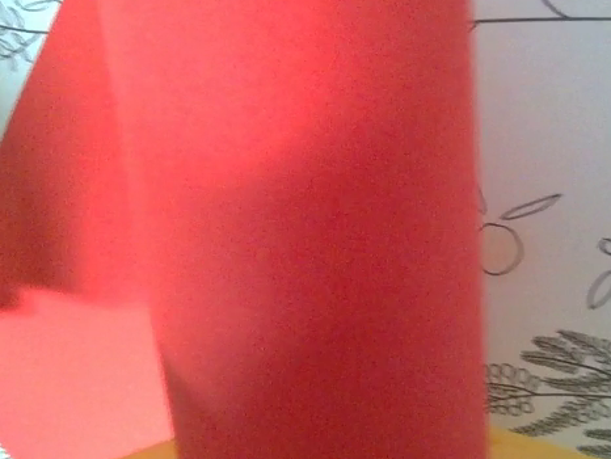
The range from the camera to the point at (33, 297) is 13.9 centimeters.
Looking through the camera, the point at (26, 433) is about 14.8 centimeters away.
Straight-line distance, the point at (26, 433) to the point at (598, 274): 15.3 centimeters.
